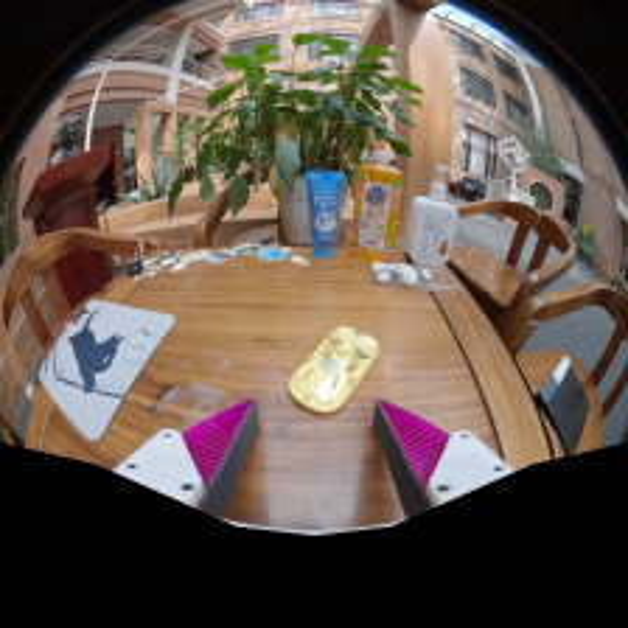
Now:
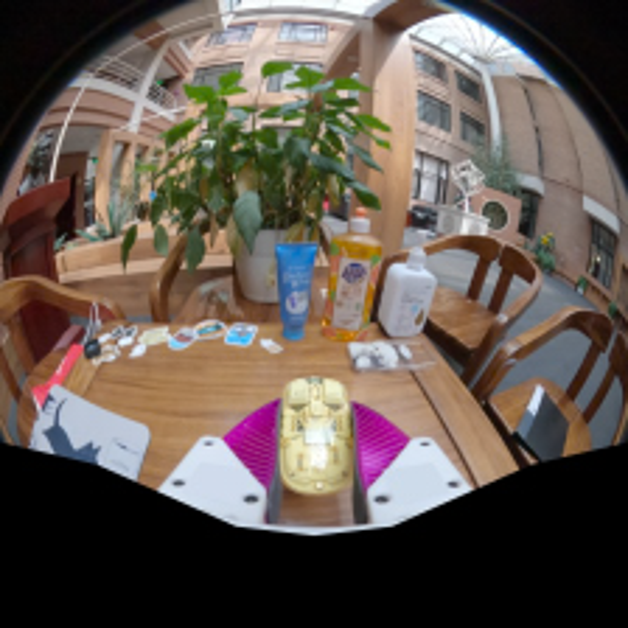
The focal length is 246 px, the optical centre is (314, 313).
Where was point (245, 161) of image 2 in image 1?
[284, 115]
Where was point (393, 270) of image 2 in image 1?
[417, 200]
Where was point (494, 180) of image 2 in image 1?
[540, 162]
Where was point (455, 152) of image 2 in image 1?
[502, 129]
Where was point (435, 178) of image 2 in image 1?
[484, 152]
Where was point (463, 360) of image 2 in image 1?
[495, 315]
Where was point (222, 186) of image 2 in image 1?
[265, 138]
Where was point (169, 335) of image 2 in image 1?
[209, 254]
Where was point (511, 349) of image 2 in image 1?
[539, 303]
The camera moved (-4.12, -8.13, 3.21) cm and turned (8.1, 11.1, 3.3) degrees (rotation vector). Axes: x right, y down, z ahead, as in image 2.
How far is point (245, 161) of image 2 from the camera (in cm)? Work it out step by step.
In image 1: (284, 115)
Lens distortion: too large to triangulate
Estimated depth ~ 60.0 cm
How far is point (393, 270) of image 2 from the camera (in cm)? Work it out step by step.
In image 1: (417, 200)
Lens distortion: too large to triangulate
Estimated depth ~ 40.7 cm
